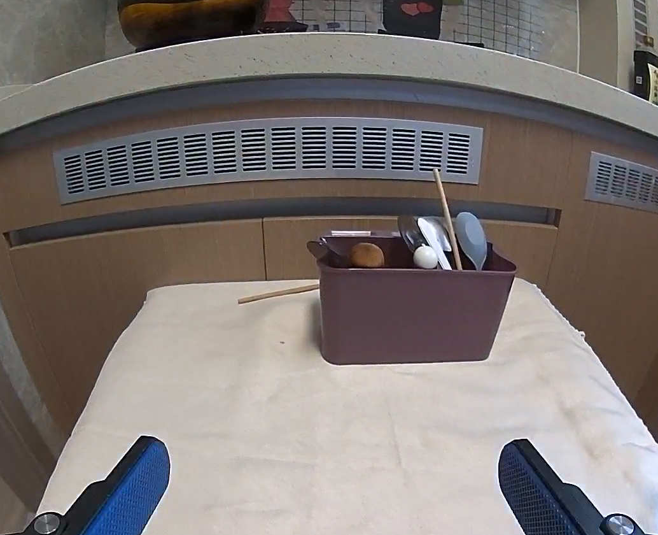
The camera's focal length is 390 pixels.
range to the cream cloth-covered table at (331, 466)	0.259 m.
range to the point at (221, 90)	0.437 m.
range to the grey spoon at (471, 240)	0.388 m.
